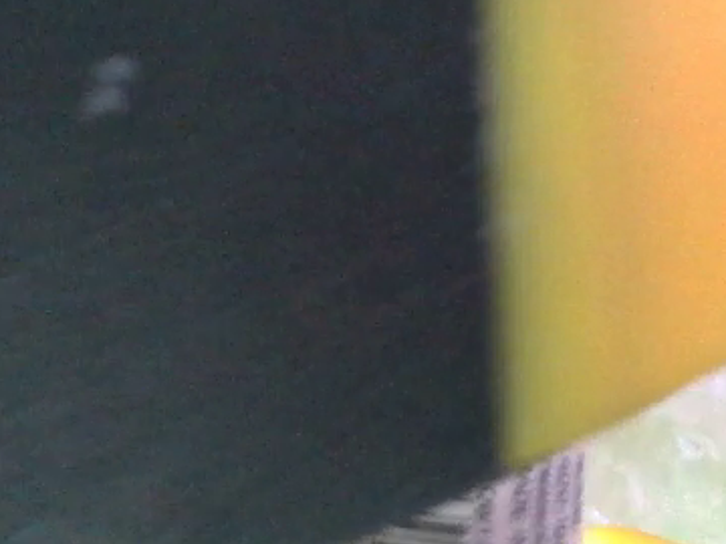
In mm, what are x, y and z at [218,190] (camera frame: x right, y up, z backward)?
(-6, 4, -35)

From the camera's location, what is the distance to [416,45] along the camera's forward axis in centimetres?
3.4

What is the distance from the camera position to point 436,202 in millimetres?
33

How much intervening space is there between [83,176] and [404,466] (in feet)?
0.062

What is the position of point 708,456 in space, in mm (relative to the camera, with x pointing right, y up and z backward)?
(133, -71, -294)

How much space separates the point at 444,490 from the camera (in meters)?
0.032

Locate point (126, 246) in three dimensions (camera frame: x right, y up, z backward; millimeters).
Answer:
(-10, 1, -35)

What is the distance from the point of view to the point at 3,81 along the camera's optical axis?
3.6cm

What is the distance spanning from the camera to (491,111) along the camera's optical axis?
3.4 centimetres

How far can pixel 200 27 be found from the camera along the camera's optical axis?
0.036 m

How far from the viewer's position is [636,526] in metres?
0.299

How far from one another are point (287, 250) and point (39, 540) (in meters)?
0.016

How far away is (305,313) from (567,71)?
0.052ft

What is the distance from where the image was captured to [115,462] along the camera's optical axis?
3.3 cm

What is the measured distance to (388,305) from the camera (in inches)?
1.30
